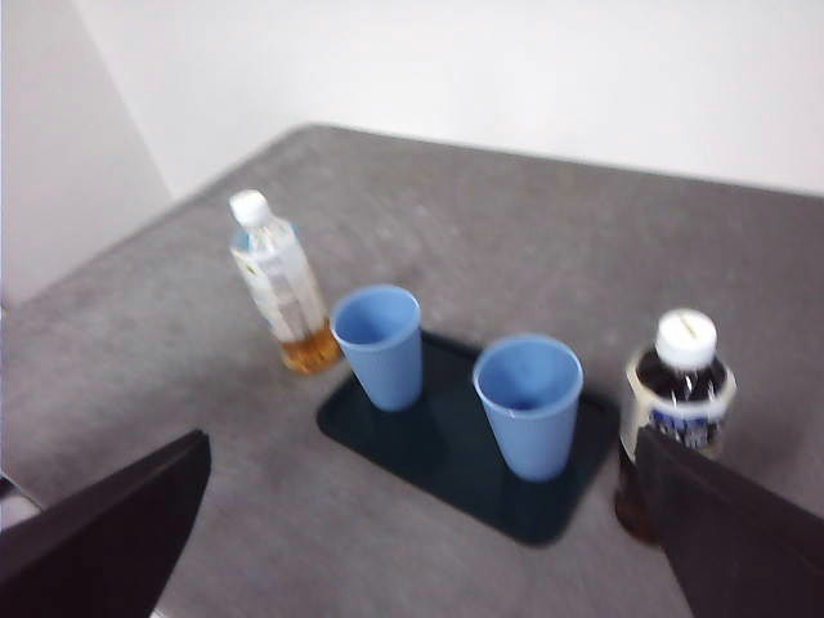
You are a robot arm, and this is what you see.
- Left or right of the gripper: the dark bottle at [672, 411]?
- Looks like right.
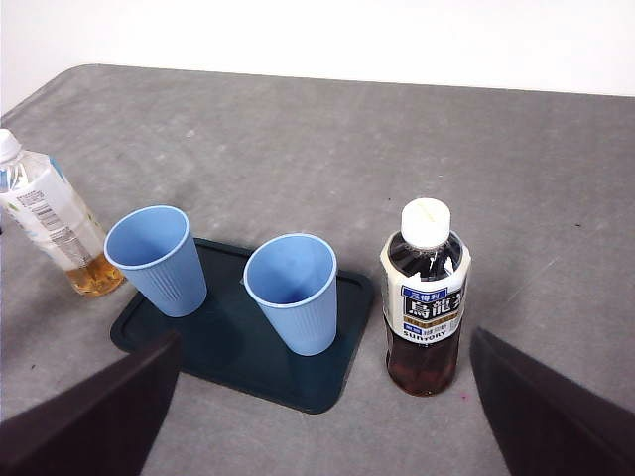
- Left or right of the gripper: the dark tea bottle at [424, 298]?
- Looks like right.
